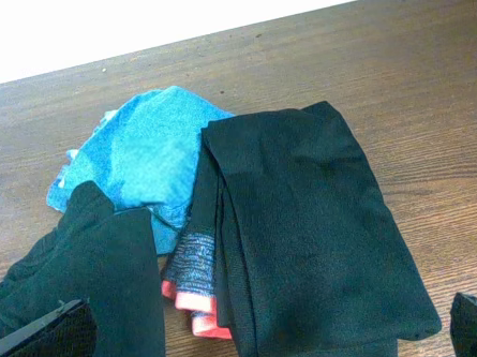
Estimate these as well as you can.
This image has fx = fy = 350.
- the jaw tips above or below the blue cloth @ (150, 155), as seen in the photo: below
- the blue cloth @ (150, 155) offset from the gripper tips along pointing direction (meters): 0.19
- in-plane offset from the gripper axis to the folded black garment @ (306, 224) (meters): 0.03 to the right / 0.03 down
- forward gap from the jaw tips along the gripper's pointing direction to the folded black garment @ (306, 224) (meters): 0.11
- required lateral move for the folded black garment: right
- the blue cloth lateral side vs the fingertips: left
